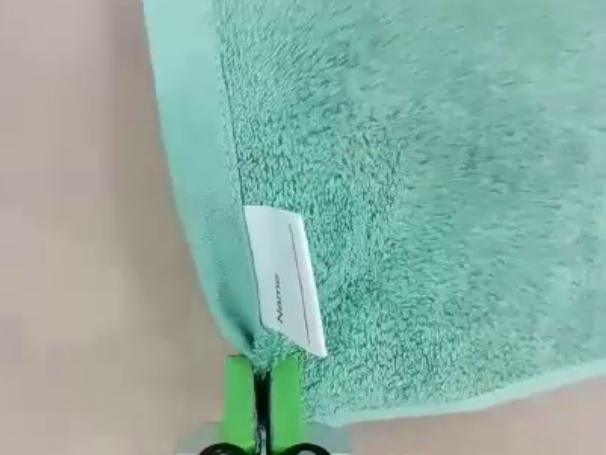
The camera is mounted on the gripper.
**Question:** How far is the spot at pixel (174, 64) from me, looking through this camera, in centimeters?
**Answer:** Somewhere near 15.0 centimeters.

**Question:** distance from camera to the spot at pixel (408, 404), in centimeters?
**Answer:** About 18.1 centimeters.

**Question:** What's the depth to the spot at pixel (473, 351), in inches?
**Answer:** 6.9 inches or so.

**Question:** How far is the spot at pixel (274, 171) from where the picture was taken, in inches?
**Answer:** The depth is 6.1 inches.

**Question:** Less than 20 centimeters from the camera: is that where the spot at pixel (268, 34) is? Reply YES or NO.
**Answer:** YES

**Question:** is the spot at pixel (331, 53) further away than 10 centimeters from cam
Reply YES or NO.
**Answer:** YES

